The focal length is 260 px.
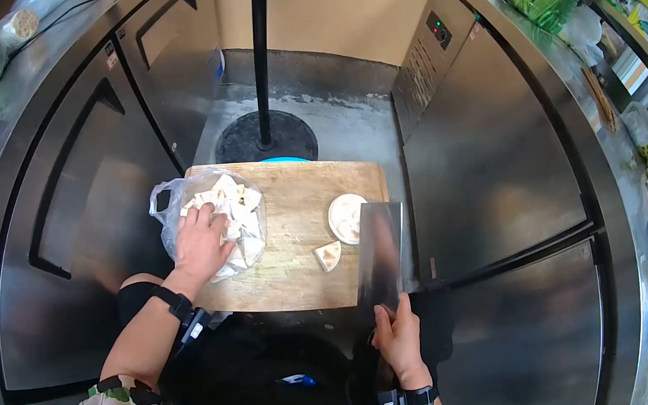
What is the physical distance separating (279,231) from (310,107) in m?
0.828

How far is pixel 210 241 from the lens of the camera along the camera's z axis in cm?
38.8

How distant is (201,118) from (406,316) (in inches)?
34.12

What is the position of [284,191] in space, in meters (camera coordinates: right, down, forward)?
(-0.089, -0.026, 0.586)

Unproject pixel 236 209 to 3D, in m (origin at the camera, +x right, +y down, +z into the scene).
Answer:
(-0.180, 0.013, 0.521)

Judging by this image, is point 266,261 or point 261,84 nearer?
point 266,261

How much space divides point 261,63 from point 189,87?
0.252 meters

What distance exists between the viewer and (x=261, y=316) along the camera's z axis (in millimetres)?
800

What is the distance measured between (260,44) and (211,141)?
554 millimetres

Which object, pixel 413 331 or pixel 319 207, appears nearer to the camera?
pixel 413 331

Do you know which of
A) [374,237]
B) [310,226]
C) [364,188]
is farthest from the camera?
[364,188]

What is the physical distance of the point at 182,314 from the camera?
12.28 inches

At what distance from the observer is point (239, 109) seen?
1135 millimetres

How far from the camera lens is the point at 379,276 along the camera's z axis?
1.463 ft

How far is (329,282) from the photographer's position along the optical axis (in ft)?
1.698

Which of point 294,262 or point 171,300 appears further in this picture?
point 294,262

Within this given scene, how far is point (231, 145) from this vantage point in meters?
1.007

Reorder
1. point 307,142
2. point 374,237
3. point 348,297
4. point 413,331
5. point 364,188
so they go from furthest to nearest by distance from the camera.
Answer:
1. point 307,142
2. point 364,188
3. point 348,297
4. point 374,237
5. point 413,331

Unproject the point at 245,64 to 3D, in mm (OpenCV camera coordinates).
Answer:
(-363, -642, 1056)

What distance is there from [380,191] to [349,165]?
0.100 m

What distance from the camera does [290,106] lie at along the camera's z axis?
116.9 cm

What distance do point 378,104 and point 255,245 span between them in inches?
42.31

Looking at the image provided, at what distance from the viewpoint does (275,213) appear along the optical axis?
0.562 m
